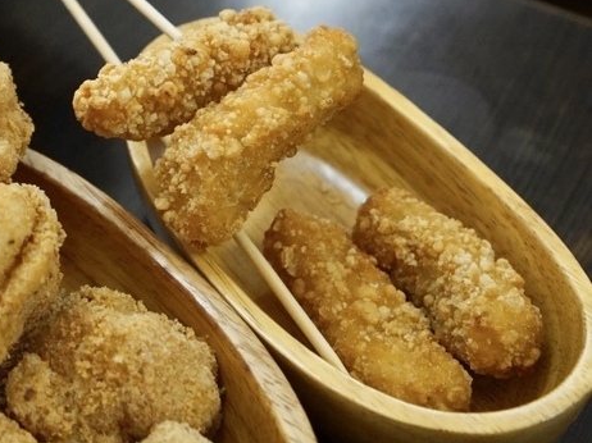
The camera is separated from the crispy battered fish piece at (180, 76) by 34 cm.
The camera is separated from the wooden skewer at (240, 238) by 34 cm.
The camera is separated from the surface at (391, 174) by 37 cm.
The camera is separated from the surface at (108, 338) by 31 cm.
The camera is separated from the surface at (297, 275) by 34 cm.
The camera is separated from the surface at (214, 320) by 31 cm.
